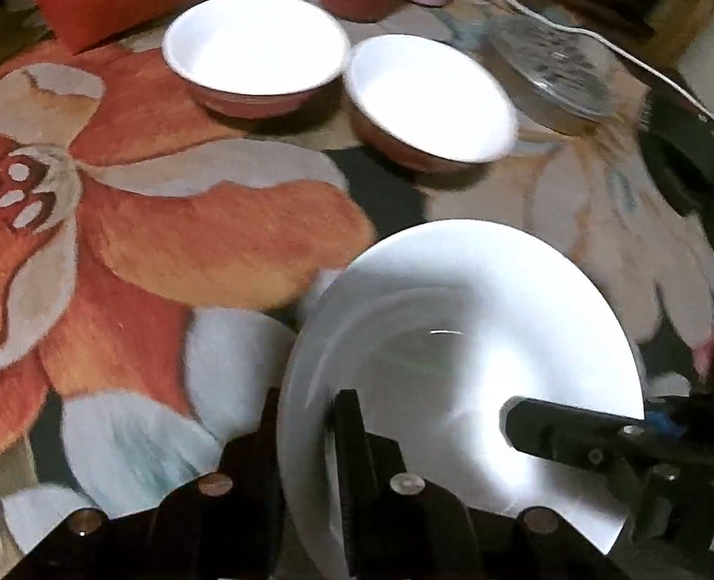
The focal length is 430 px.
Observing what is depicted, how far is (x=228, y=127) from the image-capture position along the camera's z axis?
250mm

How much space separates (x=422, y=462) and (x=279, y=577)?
0.106 meters

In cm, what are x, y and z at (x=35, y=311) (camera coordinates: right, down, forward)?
(-16.7, 1.1, 18.1)

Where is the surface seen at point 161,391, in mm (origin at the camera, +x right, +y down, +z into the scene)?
(-93, 49, 188)

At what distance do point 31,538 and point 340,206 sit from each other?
25.1 cm

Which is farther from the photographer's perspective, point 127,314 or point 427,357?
point 127,314

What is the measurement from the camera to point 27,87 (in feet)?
0.734

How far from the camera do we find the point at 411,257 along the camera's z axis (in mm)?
118

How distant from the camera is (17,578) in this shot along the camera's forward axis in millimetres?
43

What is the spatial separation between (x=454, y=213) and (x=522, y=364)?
0.151 m

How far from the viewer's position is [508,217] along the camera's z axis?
0.282m

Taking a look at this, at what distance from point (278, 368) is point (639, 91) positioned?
56.3 cm

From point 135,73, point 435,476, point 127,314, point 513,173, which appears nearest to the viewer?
point 435,476

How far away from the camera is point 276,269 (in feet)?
0.740

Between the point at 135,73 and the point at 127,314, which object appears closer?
the point at 127,314

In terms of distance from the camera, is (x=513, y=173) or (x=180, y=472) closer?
(x=180, y=472)

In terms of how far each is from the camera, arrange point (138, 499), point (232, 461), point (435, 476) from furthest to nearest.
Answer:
point (138, 499) → point (435, 476) → point (232, 461)

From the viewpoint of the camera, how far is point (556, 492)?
12.0cm

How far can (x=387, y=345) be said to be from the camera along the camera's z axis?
0.429ft

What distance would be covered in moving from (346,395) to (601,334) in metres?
0.082

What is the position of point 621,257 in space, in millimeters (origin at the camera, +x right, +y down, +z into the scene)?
(215, -27, 304)

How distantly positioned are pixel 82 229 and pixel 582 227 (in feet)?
1.119

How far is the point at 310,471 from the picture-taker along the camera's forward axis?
0.094 metres
